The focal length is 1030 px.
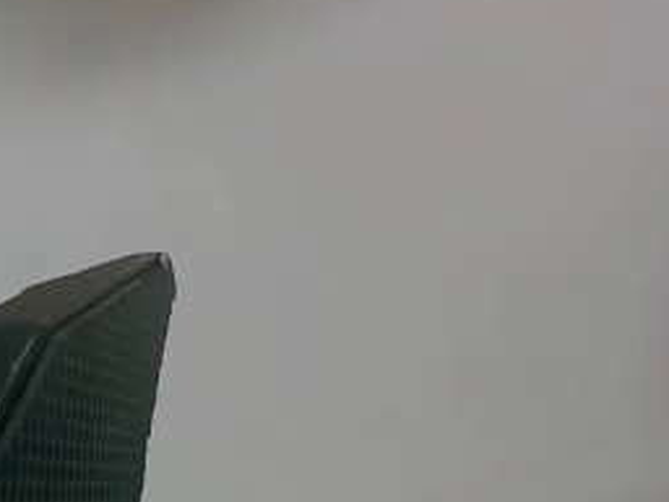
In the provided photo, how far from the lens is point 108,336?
87mm

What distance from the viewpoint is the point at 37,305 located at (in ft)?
0.280

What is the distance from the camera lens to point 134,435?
0.094 meters

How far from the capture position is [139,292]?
3.71 inches

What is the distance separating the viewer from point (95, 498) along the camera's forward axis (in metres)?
0.083

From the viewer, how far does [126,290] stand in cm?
9.1

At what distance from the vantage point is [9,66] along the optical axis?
0.340m

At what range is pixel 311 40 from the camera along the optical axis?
1.108ft

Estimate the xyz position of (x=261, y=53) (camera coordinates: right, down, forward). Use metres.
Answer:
(-0.023, -0.065, 0.336)

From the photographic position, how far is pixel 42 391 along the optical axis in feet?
0.242

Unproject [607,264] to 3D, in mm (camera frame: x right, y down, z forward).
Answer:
(78, 4, 288)
